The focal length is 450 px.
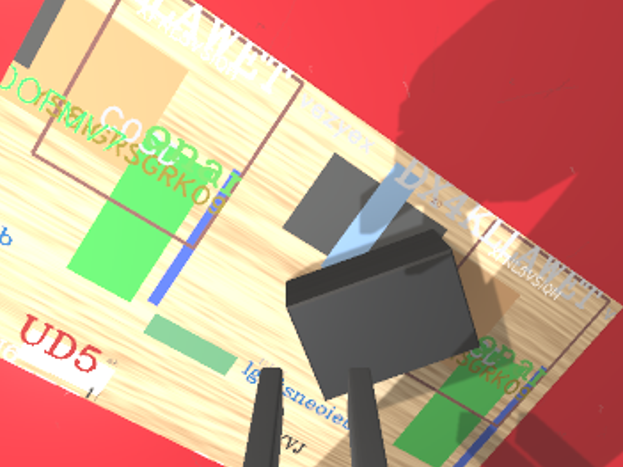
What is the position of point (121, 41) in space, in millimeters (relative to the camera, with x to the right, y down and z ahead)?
(-89, -91, 210)

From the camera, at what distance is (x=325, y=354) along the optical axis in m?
0.235

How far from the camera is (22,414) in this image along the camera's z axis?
0.277 m

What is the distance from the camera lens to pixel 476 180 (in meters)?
0.243

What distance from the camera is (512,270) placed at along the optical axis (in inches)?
10.28

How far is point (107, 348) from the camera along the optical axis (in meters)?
0.264

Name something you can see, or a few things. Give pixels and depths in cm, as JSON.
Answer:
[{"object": "block", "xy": [382, 313], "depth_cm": 22.9}]

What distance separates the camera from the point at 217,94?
0.723ft

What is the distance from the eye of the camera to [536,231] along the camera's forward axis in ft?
0.835

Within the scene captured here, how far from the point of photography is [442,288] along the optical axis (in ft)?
0.742
